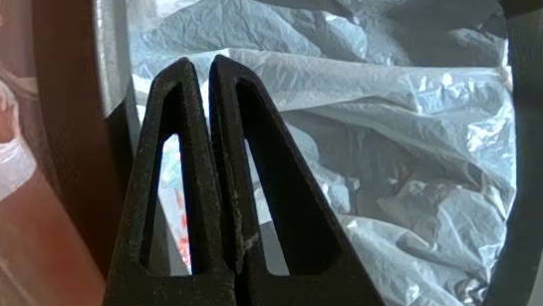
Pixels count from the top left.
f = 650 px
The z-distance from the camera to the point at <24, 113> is 113 mm.
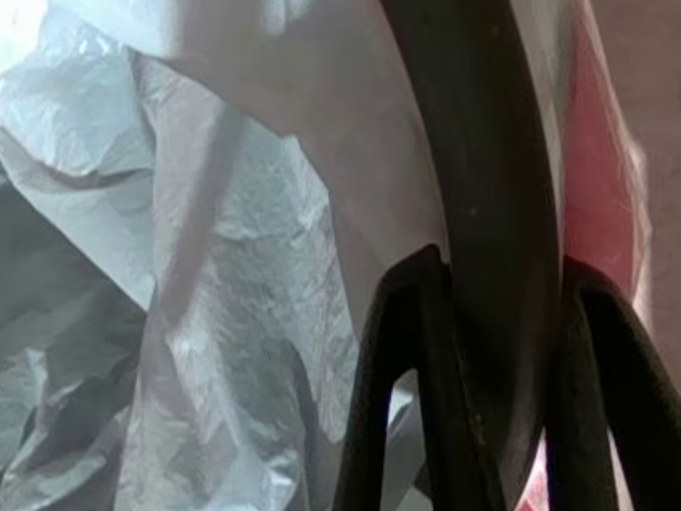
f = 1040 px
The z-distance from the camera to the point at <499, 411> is 120 mm.
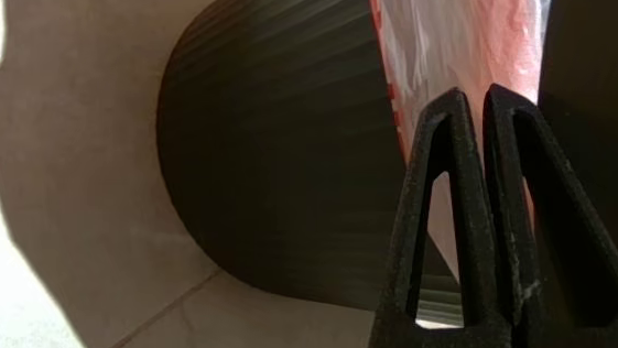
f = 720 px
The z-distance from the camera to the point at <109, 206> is 383 mm.
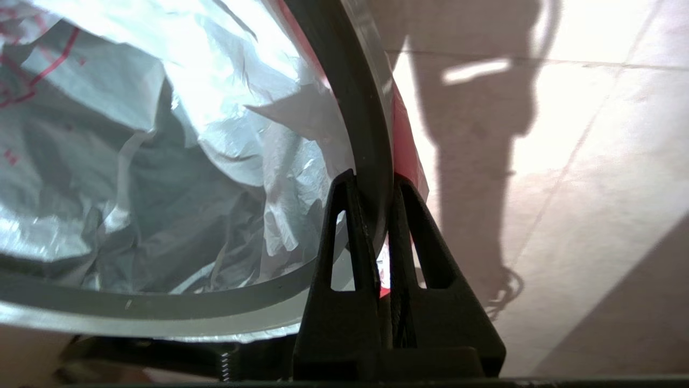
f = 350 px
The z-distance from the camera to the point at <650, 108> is 369 mm.
